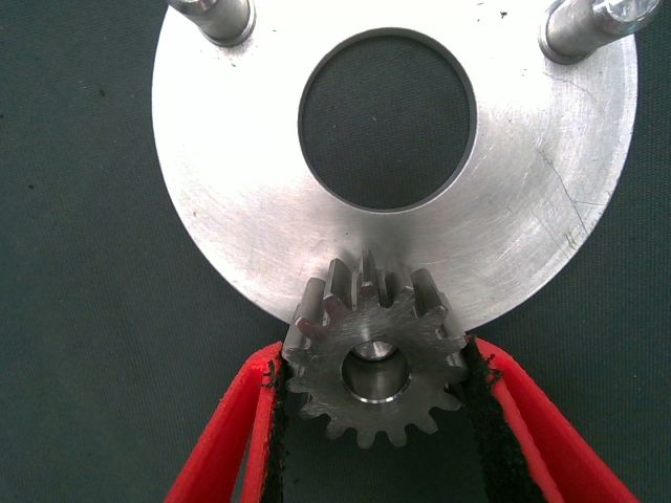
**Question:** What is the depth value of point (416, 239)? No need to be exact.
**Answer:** Around 12 cm

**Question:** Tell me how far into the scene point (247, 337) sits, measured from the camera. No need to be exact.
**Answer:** Around 14 cm

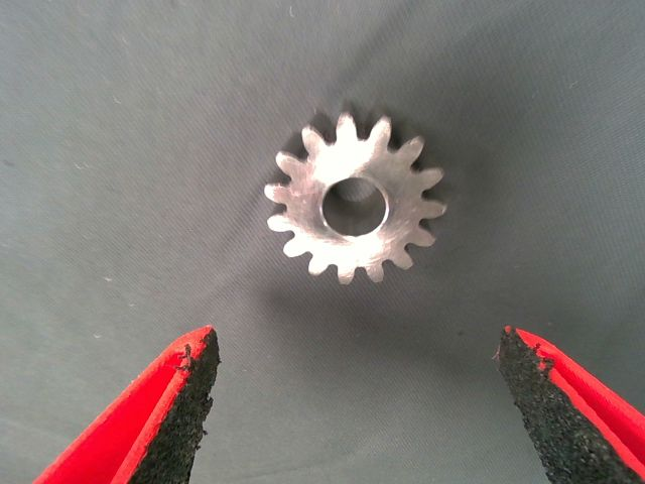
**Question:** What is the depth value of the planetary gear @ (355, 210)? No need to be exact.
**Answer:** Around 11 cm

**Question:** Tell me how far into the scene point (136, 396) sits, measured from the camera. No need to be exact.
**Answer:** Around 7 cm

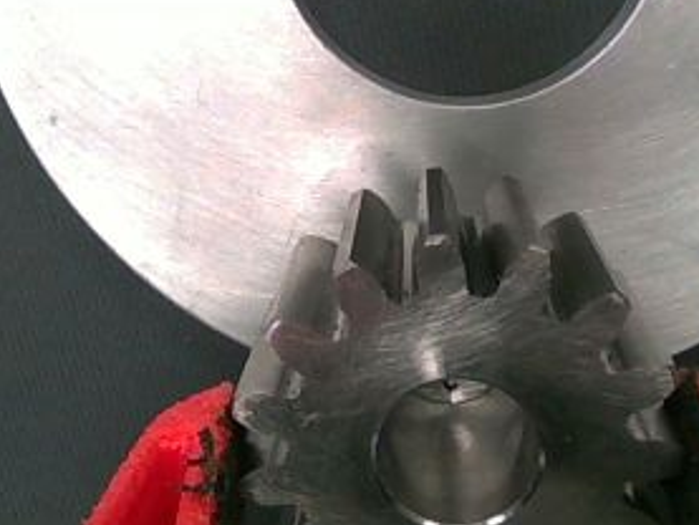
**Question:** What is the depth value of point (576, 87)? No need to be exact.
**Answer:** Around 13 cm

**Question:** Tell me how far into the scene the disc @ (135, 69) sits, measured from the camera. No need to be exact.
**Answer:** Around 13 cm

